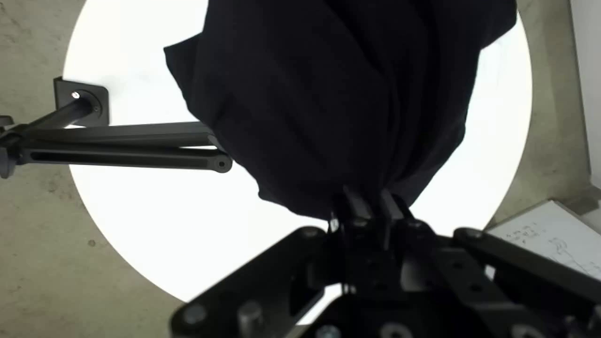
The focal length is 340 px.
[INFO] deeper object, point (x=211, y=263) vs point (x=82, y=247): point (x=82, y=247)
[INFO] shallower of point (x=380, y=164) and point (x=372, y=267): point (x=372, y=267)
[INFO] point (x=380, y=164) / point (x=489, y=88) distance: 56.3 cm
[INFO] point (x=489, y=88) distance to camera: 60.9 cm
